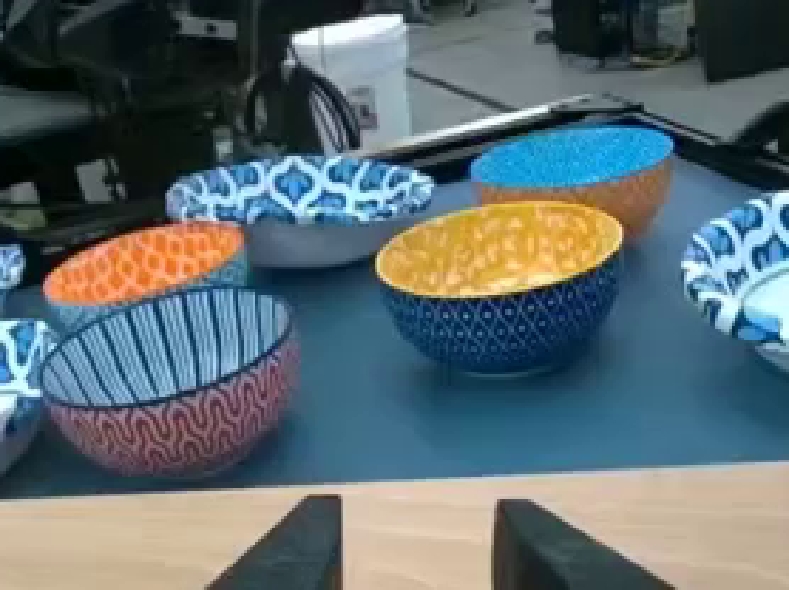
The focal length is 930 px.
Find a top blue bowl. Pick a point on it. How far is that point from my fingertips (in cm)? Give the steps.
Where the fingertips would meet: at (424, 536), depth ≈ 10.9 cm
Top blue bowl: at (560, 160), depth ≈ 60.1 cm
Ahead = object depth − fingertip depth = 60.1 − 10.9 = 49.2 cm
Right of the fingertips ≈ 13.6 cm
Down from the fingertips ≈ -16.1 cm
Total distance = √(ahead² + right² + down²) = √(49.2² + 13.6² + (-16.1)²) = 53.5 cm
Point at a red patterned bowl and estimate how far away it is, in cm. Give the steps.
Pixel: (143, 370)
Edges: (43, 381), (296, 381)
Size in pixels = 296 − 43 = 253 px
Real size ≈ 11.5 cm
Distance = focal length × real size / size in pixels = 930 × 11.5 / 253 = 42.3 cm
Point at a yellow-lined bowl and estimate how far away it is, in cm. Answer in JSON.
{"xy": [503, 327], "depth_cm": 41.0}
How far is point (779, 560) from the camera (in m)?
0.247
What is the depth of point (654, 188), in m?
0.531
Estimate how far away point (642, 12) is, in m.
5.081
